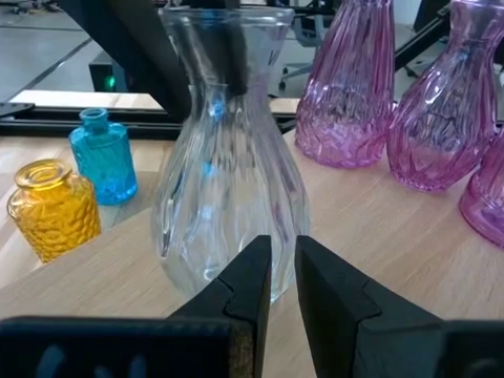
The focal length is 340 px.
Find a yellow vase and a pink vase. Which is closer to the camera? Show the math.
Yellow vase: at (54, 213), depth ≈ 30.0 cm
Pink vase: at (344, 105), depth ≈ 22.2 cm
Compare the depths: 22.2 < 30.0
Closer to the camera: pink vase
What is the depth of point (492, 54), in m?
0.180
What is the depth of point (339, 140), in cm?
23.1
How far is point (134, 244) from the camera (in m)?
0.175
